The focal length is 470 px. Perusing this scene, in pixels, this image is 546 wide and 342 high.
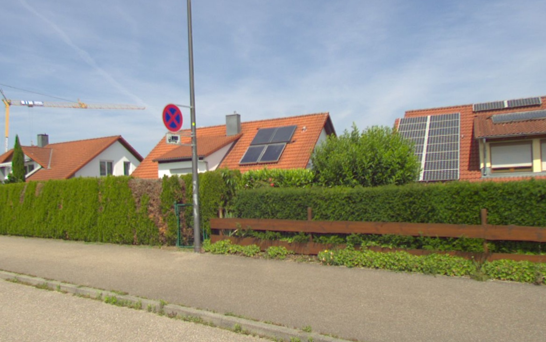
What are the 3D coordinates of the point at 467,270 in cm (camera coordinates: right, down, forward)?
(280, 140, 704)

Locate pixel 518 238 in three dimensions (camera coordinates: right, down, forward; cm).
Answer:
(338, 92, 683)

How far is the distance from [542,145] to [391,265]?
1537 cm

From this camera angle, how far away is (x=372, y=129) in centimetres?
1001

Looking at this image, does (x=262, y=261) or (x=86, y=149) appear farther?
(x=86, y=149)

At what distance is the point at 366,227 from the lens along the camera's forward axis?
26.6 feet

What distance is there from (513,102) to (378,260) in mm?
20774

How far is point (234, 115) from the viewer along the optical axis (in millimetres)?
30234

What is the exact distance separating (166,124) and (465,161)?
16185mm

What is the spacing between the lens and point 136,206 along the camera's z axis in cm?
1153

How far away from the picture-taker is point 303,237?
880 centimetres

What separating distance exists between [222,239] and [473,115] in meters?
19.5

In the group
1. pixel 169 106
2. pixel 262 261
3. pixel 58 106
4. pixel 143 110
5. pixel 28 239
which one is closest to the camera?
pixel 262 261

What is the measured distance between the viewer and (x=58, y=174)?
3227 centimetres

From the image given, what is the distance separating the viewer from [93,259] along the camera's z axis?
378 inches

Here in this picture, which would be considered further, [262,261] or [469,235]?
[262,261]

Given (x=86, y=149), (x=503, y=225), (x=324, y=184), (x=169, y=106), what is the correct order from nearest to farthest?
(x=503, y=225) → (x=169, y=106) → (x=324, y=184) → (x=86, y=149)

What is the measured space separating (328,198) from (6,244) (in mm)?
10198

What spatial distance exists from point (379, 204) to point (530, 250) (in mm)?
2232

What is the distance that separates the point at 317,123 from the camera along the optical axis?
2863 centimetres

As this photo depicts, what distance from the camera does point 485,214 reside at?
23.6ft

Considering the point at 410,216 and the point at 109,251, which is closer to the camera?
the point at 410,216

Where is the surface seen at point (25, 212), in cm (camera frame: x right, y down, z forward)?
(-821, 133, 1465)
